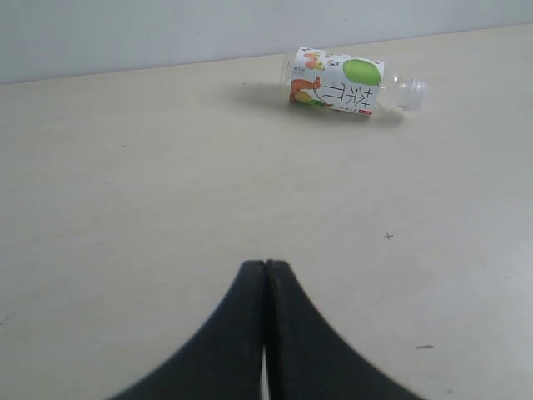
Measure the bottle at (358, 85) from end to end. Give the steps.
Real span ≈ 20.3 cm
Opposite edges: (282, 71), (423, 97)
Span in the image = √((423 − 282)² + (97 − 71)²) = 143 px
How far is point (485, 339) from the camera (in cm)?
31.5
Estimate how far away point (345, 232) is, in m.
0.385
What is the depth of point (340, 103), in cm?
51.9
